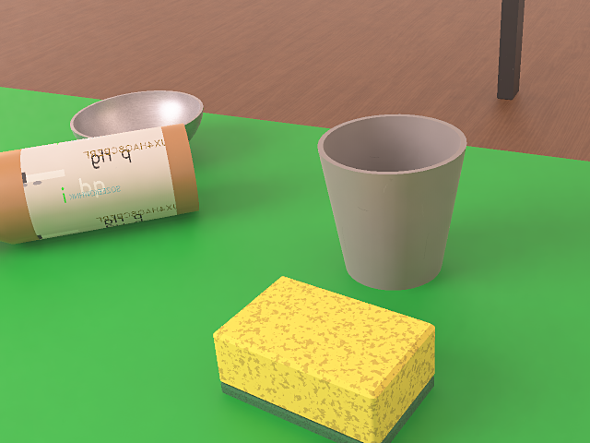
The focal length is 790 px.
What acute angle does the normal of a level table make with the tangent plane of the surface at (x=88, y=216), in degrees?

18

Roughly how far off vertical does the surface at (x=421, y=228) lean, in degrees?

9

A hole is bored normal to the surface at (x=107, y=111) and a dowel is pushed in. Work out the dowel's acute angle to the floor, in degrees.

23

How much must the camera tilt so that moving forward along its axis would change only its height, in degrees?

61

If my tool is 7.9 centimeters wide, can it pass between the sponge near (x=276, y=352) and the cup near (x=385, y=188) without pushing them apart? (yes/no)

No

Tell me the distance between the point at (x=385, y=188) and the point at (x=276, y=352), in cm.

10.6

